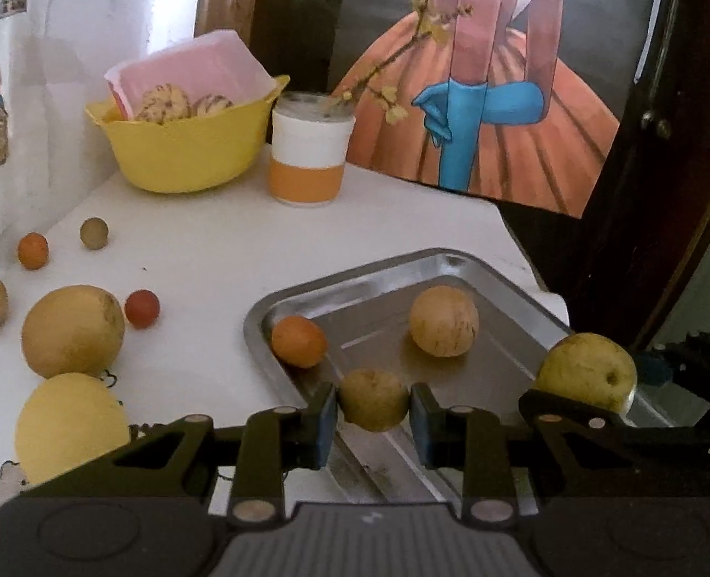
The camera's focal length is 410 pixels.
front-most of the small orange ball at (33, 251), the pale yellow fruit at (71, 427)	the pale yellow fruit
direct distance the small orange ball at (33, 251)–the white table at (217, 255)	16.3 cm
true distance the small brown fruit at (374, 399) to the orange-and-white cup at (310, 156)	30.0 cm
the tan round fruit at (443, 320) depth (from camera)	24.1 cm
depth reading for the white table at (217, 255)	31.7 cm
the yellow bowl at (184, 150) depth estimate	33.0 cm
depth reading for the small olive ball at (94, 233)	28.9 cm
